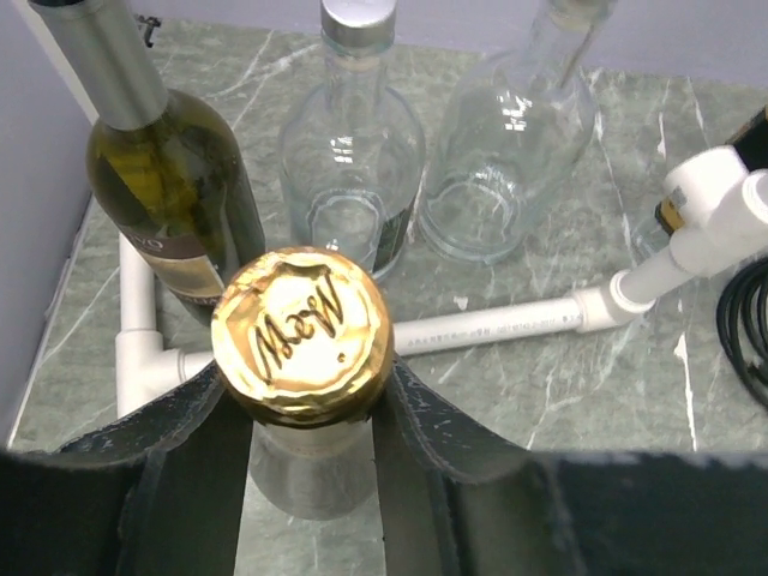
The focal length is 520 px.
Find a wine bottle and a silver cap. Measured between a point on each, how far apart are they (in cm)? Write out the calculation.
Wine bottle: at (168, 177), depth ≈ 23.2 cm
Silver cap: at (363, 24), depth ≈ 21.6 cm
Offset across the image ≈ 10.6 cm
Depth offset = 23.2 - 21.6 = 1.6 cm
Total distance = √(offset across the image² + depth offset²) = √(10.6² + 1.6²) = 10.7 cm
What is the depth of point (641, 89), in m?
0.50
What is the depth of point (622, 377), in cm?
40.1
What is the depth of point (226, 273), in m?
0.31
